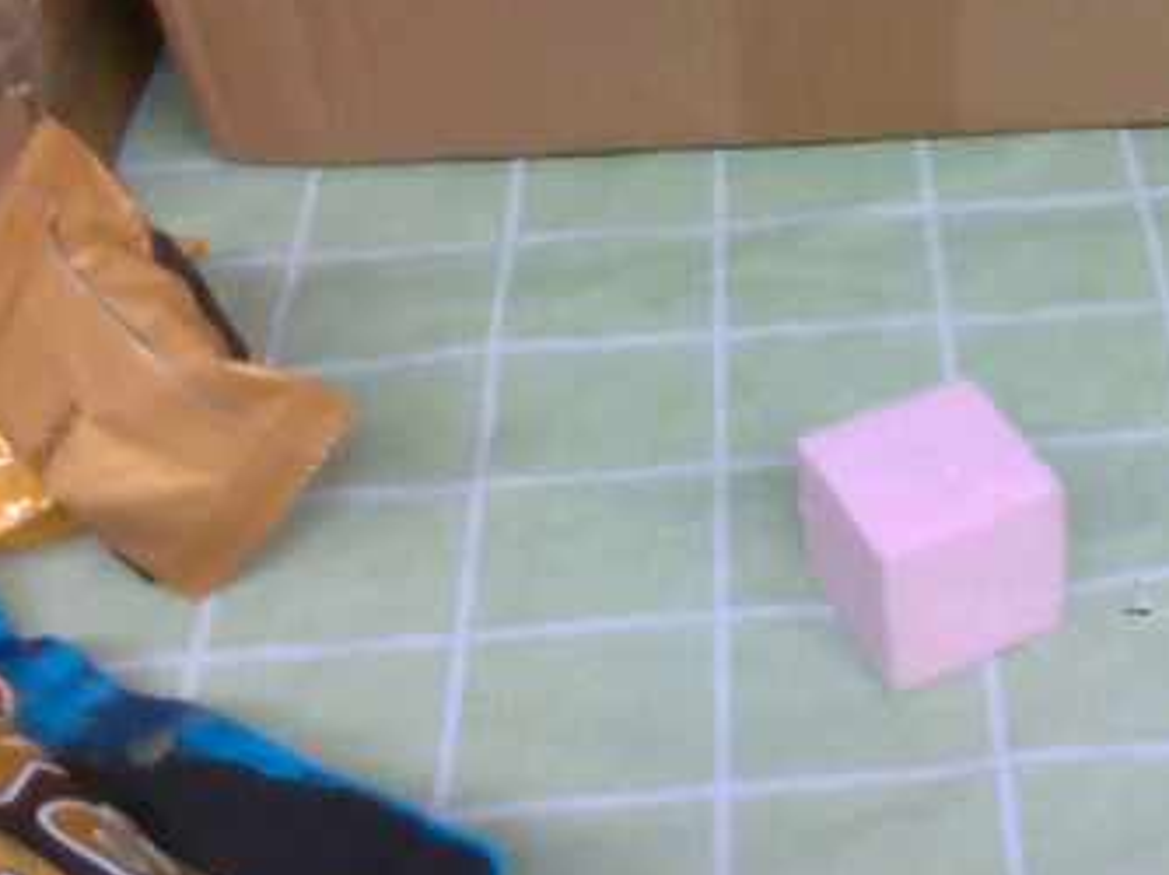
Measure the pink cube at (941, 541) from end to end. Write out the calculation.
Actual size ≈ 4.9 cm
Edges: (889, 405), (986, 656)
Apparent size = √((986 − 889)² + (656 − 405)²) = 269 px
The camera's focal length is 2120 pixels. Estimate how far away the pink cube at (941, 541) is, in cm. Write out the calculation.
Distance = focal length × actual size ÷ apparent size = 2120 × 4.9 ÷ 269 = 38.6 cm
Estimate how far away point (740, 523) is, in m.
0.417
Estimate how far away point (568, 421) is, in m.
0.441
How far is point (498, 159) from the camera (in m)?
0.515
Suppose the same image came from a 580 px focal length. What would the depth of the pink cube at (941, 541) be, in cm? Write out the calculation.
Distance = focal length × actual size ÷ apparent size = 580 × 4.9 ÷ 269 = 10.6 cm
